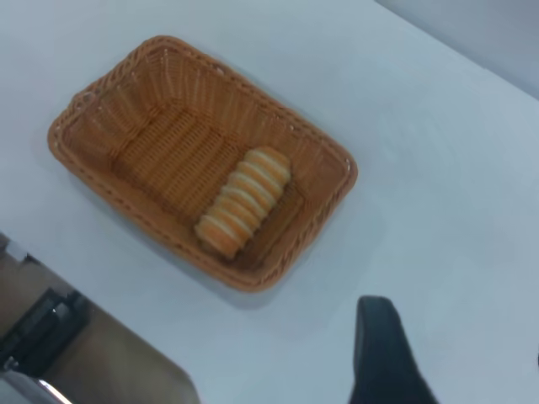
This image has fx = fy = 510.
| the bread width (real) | 0.061 meters |
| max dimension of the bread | 0.141 meters |
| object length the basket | 0.302 meters |
